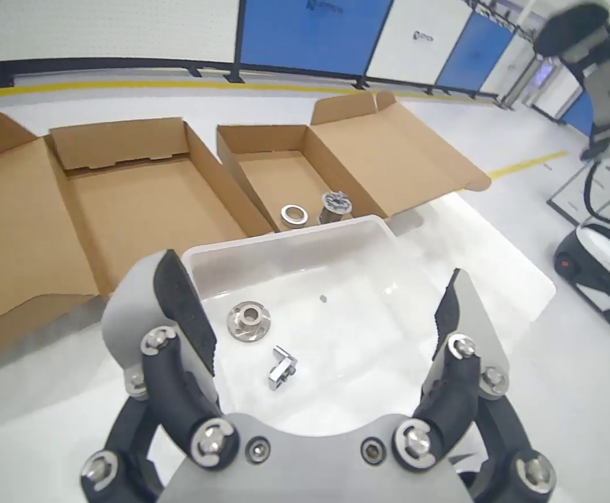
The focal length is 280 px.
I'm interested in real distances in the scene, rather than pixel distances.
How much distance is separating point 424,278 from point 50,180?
0.529 m

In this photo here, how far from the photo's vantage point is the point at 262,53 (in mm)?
2196

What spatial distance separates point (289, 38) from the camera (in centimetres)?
223.5

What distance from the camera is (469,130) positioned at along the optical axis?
118.45 inches

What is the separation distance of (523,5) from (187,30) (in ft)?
13.997

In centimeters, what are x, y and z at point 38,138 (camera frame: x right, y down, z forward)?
(-39.1, -16.6, 38.3)

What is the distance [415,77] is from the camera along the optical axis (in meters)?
3.227

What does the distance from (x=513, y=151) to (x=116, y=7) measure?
3.711 metres

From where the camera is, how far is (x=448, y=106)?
3.368m

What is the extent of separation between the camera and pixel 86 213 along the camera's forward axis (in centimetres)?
40.1

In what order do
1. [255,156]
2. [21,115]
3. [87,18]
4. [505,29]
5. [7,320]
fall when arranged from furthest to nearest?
[505,29]
[87,18]
[21,115]
[255,156]
[7,320]

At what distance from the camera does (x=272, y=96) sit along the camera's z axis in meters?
2.076

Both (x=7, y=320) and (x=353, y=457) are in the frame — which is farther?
(x=7, y=320)

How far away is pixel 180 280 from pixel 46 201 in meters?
0.363

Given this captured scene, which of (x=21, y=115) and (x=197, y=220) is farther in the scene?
(x=21, y=115)

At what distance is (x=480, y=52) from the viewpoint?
3.421m

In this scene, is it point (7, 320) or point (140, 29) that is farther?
point (140, 29)

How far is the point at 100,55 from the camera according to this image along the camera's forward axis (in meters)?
1.637

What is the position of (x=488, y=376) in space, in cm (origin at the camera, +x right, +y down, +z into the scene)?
(5.4, 3.7, 7.7)

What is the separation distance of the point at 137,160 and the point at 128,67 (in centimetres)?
184.9

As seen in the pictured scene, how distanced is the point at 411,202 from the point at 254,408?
0.441m

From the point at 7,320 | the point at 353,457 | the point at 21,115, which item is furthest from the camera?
the point at 21,115

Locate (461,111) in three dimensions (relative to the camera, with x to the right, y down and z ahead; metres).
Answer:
(1.937, -1.742, 3.379)
